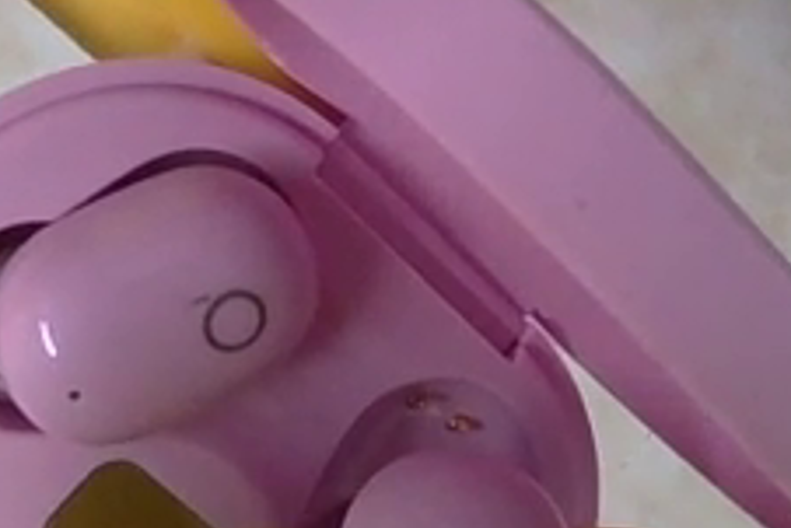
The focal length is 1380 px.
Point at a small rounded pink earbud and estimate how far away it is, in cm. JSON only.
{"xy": [138, 309], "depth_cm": 8.7}
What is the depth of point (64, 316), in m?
0.087
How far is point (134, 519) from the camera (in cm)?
9.5
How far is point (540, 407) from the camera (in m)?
0.103
